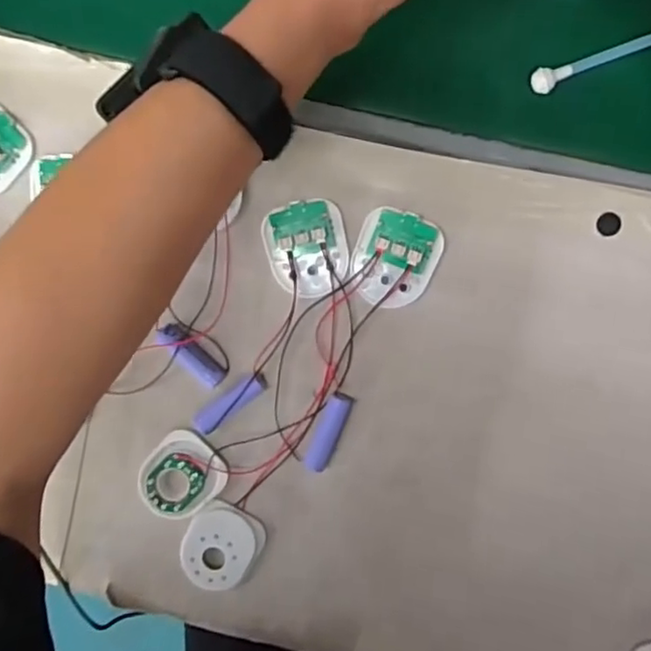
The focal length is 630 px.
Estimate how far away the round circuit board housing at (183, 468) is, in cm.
40.0
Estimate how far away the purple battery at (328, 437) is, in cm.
39.2
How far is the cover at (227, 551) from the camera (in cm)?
40.3
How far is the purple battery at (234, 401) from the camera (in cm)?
39.0
